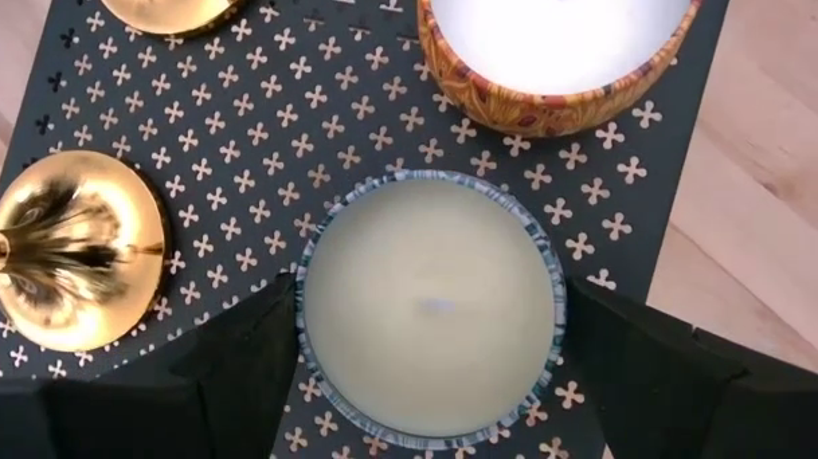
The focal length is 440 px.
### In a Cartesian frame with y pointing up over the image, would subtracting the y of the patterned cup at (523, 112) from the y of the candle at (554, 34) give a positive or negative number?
positive

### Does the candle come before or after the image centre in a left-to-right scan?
after

